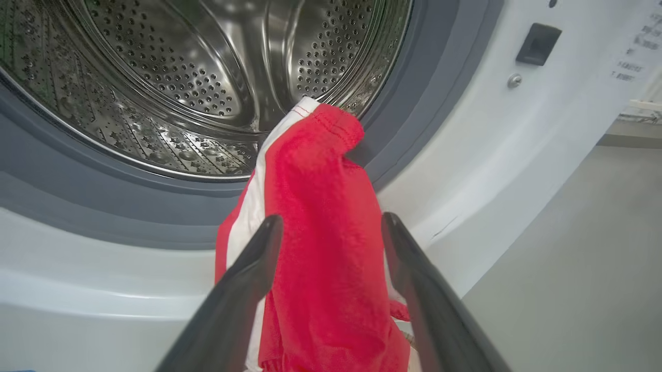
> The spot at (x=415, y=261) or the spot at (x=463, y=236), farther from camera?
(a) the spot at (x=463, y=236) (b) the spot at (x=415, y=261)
(a) the spot at (x=463, y=236)
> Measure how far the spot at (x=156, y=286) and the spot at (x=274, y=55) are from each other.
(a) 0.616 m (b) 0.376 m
(b) 0.376 m
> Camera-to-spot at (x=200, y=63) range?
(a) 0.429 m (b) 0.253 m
(a) 0.429 m
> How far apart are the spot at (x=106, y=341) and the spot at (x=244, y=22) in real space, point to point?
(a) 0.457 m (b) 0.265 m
(a) 0.457 m
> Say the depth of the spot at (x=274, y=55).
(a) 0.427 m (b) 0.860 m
(a) 0.427 m
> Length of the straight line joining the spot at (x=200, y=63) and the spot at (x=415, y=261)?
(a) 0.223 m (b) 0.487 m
(b) 0.487 m
